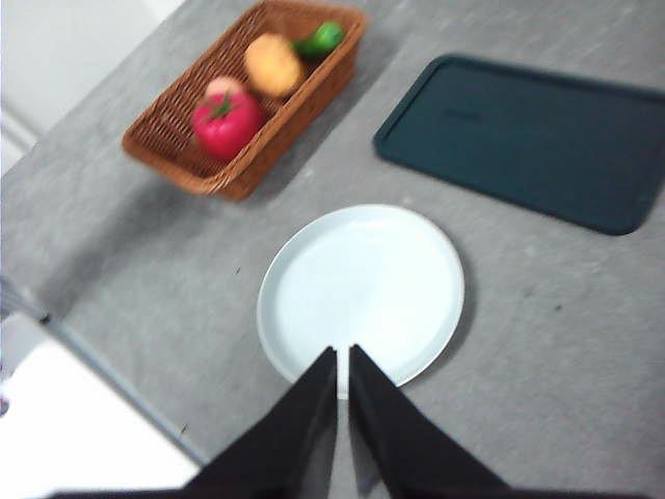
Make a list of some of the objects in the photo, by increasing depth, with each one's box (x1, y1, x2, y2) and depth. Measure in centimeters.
white plate: [258, 205, 463, 398]; 41.9 cm
dark green tray: [374, 55, 665, 235]; 42.2 cm
green pepper: [292, 21, 344, 59]; 52.0 cm
red tomato: [191, 93, 265, 161]; 52.2 cm
yellow potato: [244, 33, 305, 97]; 54.2 cm
brown wicker basket: [123, 0, 366, 200]; 58.8 cm

